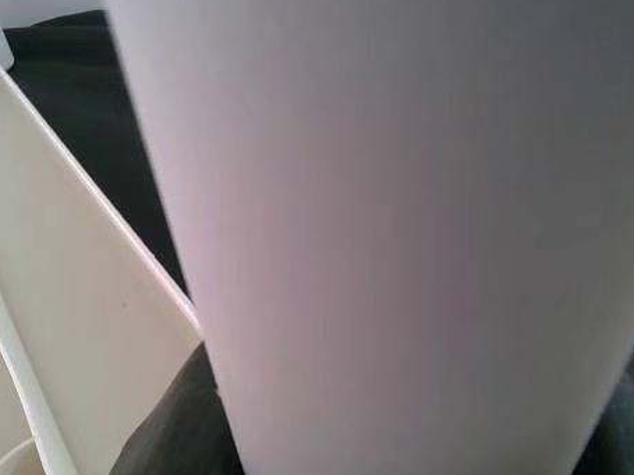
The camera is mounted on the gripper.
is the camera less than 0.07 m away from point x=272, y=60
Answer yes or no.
yes
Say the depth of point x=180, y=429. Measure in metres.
Somewhere near 0.061 m.
